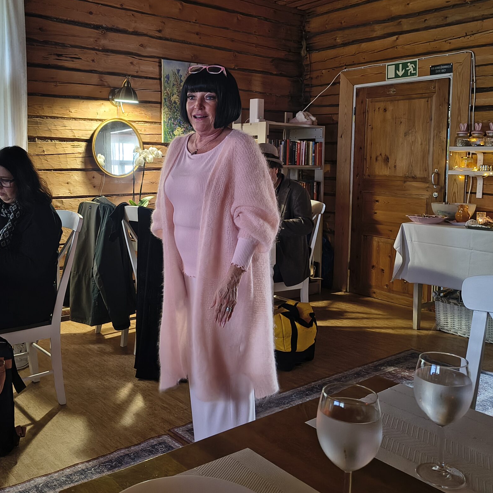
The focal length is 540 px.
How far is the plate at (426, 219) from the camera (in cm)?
413.0
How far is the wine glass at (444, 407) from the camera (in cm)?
83.2
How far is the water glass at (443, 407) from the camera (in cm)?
83.2
